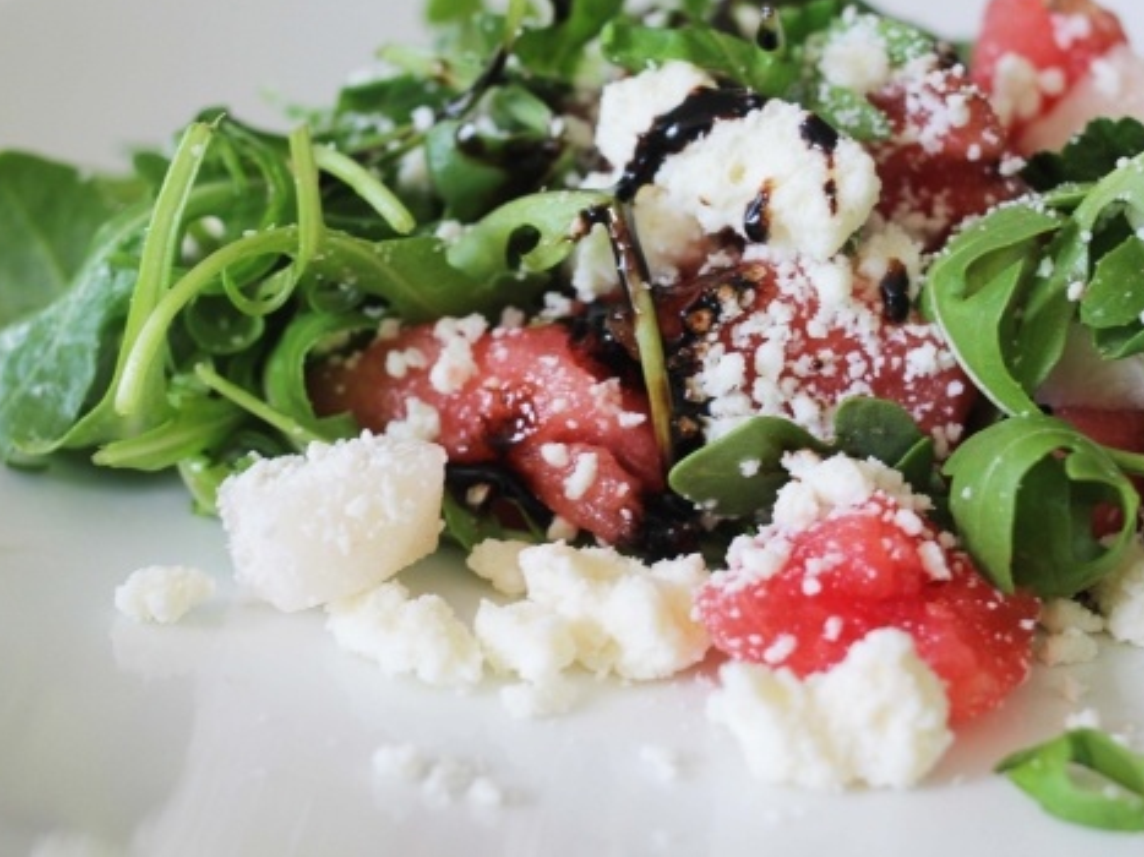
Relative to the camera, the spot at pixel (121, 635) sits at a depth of 29.8 cm.
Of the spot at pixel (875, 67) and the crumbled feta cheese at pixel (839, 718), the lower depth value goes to the crumbled feta cheese at pixel (839, 718).
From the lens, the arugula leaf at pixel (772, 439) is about 30.7 cm away.
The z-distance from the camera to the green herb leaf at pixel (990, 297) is 30.5 cm.
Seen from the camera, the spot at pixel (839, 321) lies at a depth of 31.1 cm.
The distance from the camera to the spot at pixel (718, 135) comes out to 31.4 cm.
